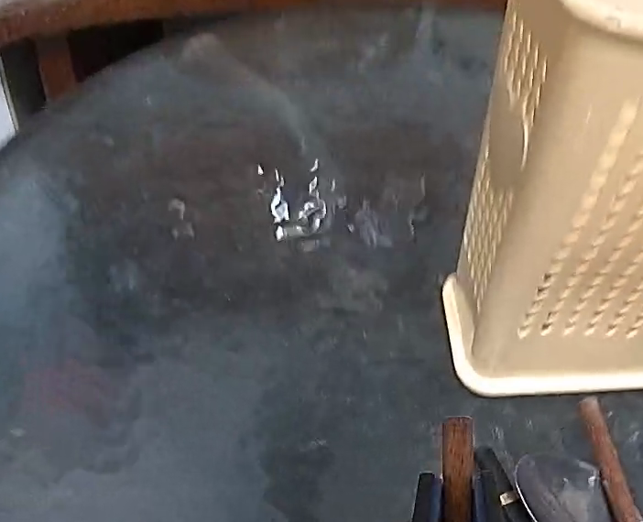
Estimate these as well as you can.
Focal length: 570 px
nearest pick (the spot at pixel [594, 215], the spot at pixel [351, 191])	spot at pixel [594, 215]
spatial distance the spot at pixel [399, 515] to the spot at pixel [594, 215] (mm)	119
the spot at pixel [265, 408] z distance from camera (mm)	210
the spot at pixel [25, 507] depth from viewpoint (mm)	180
depth to the spot at pixel [399, 515] (mm)	179
depth to the spot at pixel [178, 227] (mm)	282
distance from camera to the spot at pixel [144, 70] (mm)	408
